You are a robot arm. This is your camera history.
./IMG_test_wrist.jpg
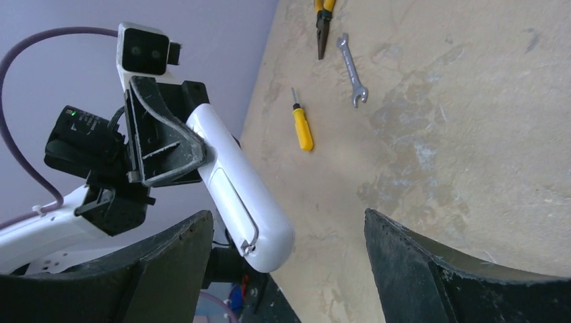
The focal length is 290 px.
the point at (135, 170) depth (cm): 26.2
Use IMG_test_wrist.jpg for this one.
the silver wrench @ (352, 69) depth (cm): 38.1
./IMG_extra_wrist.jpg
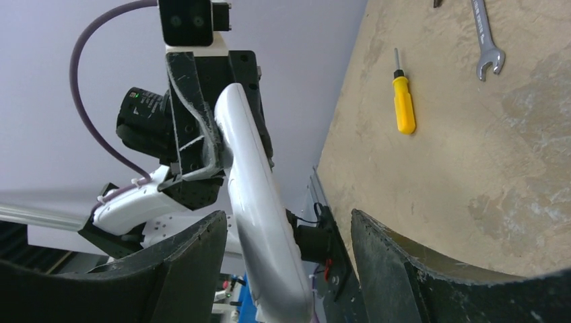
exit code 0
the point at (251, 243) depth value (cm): 12.8
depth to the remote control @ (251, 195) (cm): 13.8
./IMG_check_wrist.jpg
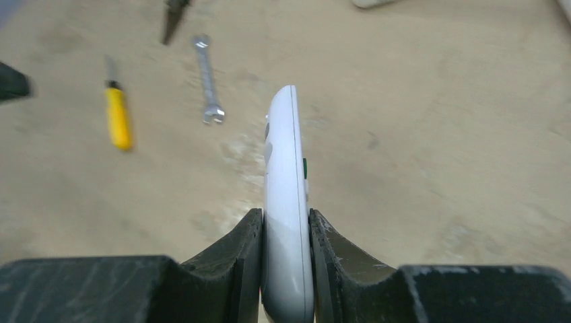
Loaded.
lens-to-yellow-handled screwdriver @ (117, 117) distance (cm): 34.0
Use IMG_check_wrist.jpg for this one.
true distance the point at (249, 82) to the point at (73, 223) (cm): 25.3
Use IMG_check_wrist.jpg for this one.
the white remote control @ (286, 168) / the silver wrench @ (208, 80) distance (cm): 24.9
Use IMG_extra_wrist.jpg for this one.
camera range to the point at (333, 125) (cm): 68.9
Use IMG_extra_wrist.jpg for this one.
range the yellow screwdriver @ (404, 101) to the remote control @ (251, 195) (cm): 27.7
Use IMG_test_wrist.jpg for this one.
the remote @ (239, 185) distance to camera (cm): 19.1
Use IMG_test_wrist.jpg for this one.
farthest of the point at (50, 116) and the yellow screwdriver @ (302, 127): point at (50, 116)
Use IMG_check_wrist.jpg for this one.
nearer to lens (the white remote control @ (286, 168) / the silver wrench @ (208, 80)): white remote control
